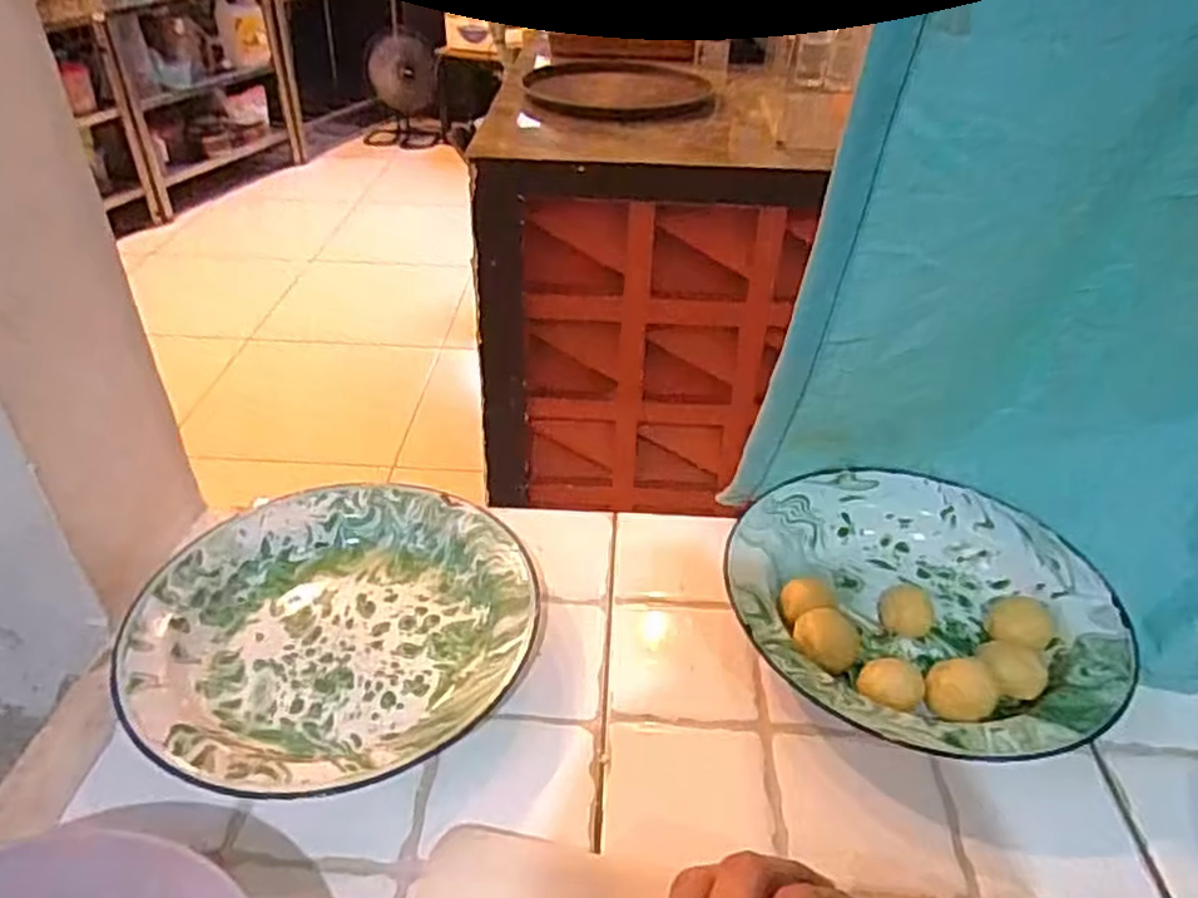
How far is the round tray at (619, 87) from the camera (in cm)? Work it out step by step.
Edge pixels: (523, 90), (714, 90)
Physical size ≈ 34.1 cm
Size in pixels = 714 − 523 = 191 px
Focal length ≈ 830 px
Depth = focal length × physical size / size in pixels = 830 × 34.1 / 191 = 148.2 cm
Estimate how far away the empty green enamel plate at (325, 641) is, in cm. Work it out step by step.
Edge pixels: (115, 641), (536, 641)
Physical size ≈ 23.2 cm
Size in pixels = 536 − 115 = 421 px
Depth = focal length × physical size / size in pixels = 830 × 23.2 / 421 = 45.7 cm
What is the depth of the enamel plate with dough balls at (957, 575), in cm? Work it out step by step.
Edge pixels: (725, 546), (1138, 685)
Physical size ≈ 25.1 cm
Size in pixels = √((1138 − 725)² + (685 − 546)²) = 436 px
Depth = focal length × physical size / size in pixels = 830 × 25.1 / 436 = 47.8 cm
